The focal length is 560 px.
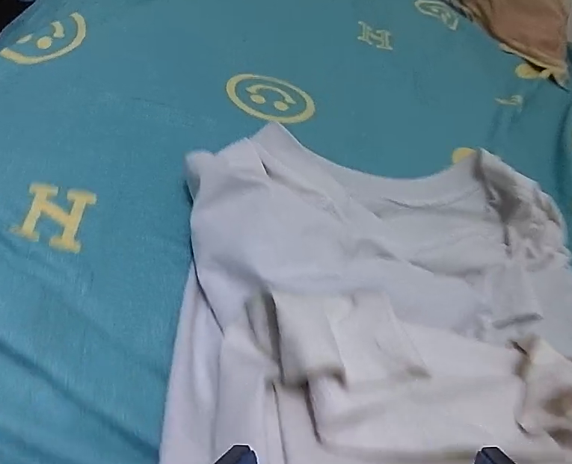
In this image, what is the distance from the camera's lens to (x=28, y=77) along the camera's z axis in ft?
1.25

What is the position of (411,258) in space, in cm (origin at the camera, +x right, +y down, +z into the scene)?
(8.0, 1.7, 35.1)

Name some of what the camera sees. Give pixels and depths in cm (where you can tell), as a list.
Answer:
- teal bed sheet [48,283]: 26.8 cm
- white long-sleeved shirt [363,313]

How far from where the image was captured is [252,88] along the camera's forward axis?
45.4 centimetres

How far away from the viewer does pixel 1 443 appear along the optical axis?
204 mm

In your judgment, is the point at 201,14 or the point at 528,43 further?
the point at 528,43

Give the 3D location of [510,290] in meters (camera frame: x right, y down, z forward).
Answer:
(0.146, 0.036, 0.341)

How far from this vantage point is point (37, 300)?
257 mm

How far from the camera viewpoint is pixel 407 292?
319 mm

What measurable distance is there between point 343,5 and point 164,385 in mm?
530

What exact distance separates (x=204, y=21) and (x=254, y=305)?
334 mm

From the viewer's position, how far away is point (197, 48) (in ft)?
1.53

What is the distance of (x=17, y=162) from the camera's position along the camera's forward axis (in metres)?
0.32

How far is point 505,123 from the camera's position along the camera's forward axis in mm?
594

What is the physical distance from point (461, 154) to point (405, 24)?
0.832ft

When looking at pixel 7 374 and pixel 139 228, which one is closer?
pixel 7 374

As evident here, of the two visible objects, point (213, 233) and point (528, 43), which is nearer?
point (213, 233)

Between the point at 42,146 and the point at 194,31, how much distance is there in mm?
205
